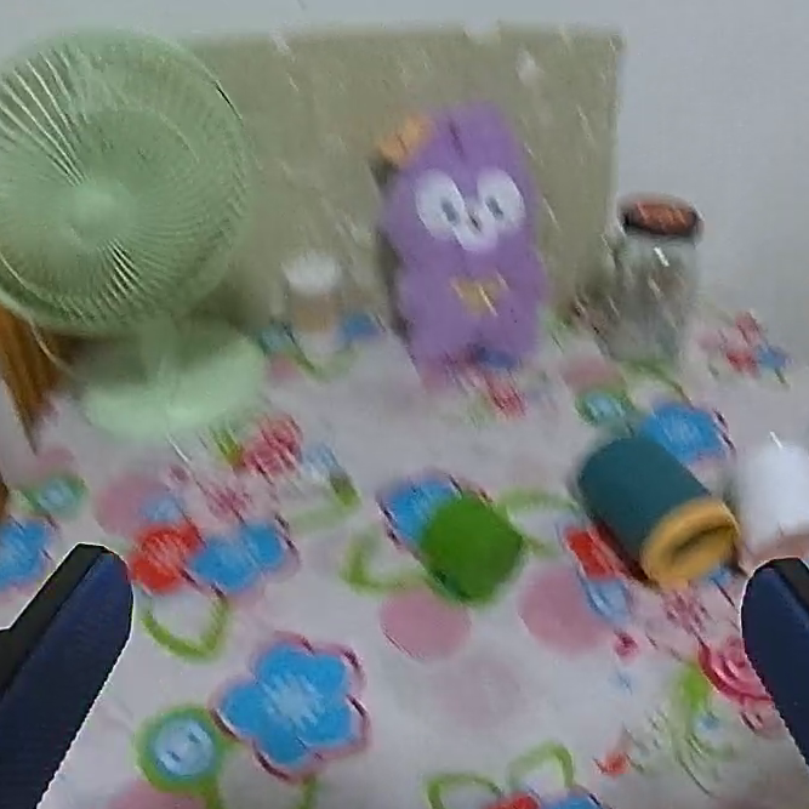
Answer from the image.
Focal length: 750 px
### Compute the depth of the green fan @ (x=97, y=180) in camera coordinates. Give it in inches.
The depth is 17.0 in.

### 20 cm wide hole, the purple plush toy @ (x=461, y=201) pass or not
Yes.

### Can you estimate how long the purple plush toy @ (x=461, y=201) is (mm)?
About 223 mm, I think.

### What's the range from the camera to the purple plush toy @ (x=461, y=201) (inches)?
Its depth is about 25.1 in.

